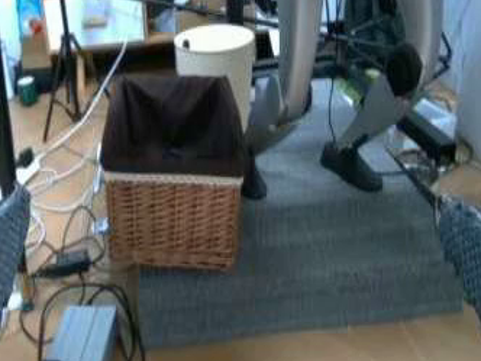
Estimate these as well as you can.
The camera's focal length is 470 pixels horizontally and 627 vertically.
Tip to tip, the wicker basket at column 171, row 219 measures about 0.293 metres.
